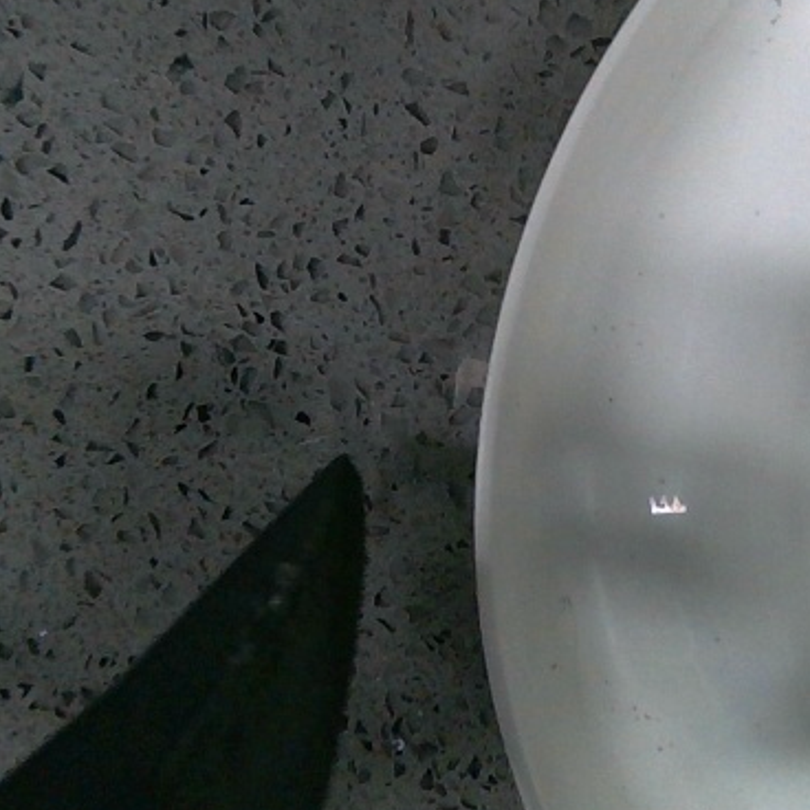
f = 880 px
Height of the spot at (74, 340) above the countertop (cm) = 0.0
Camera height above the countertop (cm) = 10.6
